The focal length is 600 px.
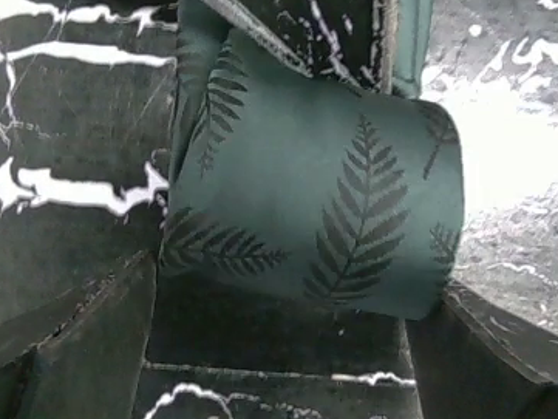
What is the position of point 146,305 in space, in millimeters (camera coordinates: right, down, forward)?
(-32, 23, 146)

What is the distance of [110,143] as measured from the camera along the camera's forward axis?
15.2 cm

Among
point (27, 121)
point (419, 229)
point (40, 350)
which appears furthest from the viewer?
point (27, 121)

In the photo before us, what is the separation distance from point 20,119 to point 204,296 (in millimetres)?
64

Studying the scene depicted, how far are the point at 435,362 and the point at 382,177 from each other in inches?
1.54

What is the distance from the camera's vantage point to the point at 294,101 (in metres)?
0.115

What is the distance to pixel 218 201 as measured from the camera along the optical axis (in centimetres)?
11.3

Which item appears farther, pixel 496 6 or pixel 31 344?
pixel 496 6

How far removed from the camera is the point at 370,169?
111 mm

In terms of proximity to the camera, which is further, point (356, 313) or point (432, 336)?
point (356, 313)

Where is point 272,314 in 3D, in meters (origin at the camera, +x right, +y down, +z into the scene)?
(-0.002, 0.027, 0.155)

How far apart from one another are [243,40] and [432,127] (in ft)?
0.136

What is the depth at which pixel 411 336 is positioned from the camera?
0.457 ft

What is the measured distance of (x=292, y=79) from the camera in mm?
118

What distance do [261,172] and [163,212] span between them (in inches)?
1.97

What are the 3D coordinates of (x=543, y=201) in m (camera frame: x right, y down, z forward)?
(0.069, -0.002, 0.156)

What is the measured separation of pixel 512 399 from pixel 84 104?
11.9cm

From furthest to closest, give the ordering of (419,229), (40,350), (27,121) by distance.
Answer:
(27,121)
(419,229)
(40,350)

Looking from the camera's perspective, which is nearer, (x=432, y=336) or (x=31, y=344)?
(x=31, y=344)

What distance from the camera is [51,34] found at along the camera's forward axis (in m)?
0.150

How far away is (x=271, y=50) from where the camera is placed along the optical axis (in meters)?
0.120

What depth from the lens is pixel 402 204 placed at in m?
0.110
